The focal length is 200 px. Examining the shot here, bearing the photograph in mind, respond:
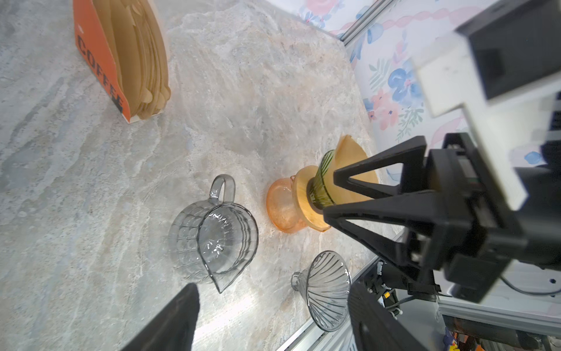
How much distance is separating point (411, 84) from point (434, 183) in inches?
28.98

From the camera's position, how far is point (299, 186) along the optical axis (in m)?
0.311

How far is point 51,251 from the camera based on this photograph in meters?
0.211

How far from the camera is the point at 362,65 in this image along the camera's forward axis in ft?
2.628

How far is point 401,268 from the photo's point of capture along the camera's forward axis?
0.492 feet

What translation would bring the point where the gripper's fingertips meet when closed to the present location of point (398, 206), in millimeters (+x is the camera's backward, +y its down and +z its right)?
(-32, -35, 80)

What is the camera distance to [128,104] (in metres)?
0.258

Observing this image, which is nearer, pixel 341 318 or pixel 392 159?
pixel 392 159

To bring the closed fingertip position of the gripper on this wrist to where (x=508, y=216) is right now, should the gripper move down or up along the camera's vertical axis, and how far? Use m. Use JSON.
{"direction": "up", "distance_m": 0.034}

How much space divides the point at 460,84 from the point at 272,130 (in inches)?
14.52

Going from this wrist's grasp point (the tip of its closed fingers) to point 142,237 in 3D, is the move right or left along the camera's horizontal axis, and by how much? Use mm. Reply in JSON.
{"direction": "left", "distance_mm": 175}

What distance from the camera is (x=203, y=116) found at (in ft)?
1.158

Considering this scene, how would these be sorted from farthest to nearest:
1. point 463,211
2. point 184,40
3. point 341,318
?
1. point 184,40
2. point 341,318
3. point 463,211

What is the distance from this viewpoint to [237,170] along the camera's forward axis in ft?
1.206

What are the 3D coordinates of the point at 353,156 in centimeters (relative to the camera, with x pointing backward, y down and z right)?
(-28.1, -3.1, 11.1)

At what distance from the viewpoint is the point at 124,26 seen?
9.02 inches

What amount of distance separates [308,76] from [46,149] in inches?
22.38

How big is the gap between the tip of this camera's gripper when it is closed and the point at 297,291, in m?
0.328

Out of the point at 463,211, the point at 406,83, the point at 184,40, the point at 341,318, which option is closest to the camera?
the point at 463,211

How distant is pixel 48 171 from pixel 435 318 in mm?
1028

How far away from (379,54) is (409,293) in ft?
2.493

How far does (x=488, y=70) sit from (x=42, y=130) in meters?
0.393

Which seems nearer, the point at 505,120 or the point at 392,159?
the point at 505,120

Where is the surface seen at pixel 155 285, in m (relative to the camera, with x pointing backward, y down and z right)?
(-0.256, 0.129, -0.157)

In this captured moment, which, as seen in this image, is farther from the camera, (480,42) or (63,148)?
(63,148)

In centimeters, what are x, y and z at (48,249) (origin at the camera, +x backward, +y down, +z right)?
(-21.0, 6.9, -24.4)

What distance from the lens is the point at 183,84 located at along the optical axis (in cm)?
34.5
